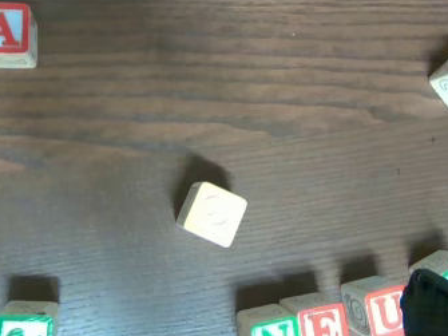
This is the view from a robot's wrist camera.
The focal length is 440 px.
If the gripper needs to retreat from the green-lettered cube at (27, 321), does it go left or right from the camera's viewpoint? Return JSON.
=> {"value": "right"}
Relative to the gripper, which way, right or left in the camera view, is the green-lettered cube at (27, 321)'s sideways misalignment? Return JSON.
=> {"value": "left"}
